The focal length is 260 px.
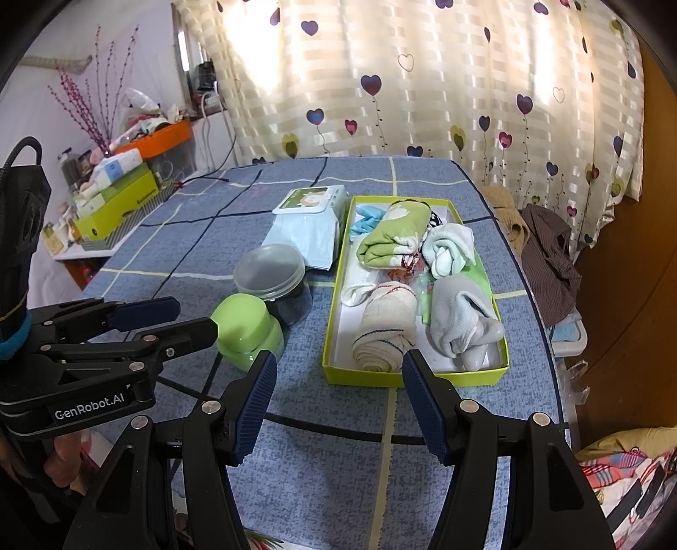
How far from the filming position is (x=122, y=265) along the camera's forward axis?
1.278 ft

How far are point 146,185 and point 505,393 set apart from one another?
0.953 metres

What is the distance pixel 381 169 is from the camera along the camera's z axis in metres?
0.545

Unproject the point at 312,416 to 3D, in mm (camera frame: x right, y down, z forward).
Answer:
(-20, 103, 190)

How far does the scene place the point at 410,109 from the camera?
55.0cm

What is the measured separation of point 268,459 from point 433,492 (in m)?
0.127

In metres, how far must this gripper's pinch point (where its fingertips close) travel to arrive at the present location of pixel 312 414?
0.093

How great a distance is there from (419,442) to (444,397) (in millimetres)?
119

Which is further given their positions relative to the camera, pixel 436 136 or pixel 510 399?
pixel 436 136

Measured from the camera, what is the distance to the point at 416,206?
0.880 feet

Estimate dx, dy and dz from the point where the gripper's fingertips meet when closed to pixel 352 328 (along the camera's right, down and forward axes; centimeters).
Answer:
(1.2, 0.1, 10.5)

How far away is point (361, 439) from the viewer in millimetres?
174

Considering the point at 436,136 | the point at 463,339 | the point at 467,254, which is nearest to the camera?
the point at 463,339

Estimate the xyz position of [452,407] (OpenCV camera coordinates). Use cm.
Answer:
(3.9, 4.1, 7.5)

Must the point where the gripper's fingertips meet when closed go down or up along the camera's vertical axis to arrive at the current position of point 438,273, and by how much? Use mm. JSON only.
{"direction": "up", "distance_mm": 51}

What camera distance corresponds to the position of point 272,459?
0.165 m

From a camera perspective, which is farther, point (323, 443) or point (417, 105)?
point (417, 105)

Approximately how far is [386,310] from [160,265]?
0.384 metres

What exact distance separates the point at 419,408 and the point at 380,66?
0.742m

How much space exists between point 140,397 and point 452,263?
0.274 m

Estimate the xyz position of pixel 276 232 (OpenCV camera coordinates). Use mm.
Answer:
(-69, -62, 282)

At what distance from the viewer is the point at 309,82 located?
20.54 inches

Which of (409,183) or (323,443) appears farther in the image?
(409,183)

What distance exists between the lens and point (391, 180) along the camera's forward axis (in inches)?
19.77

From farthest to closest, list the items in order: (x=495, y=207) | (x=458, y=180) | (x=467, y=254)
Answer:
(x=495, y=207) > (x=458, y=180) > (x=467, y=254)

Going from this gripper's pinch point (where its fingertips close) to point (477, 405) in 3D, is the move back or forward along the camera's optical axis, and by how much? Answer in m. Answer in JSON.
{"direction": "back", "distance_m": 0.057}

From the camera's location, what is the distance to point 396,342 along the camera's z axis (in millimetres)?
188
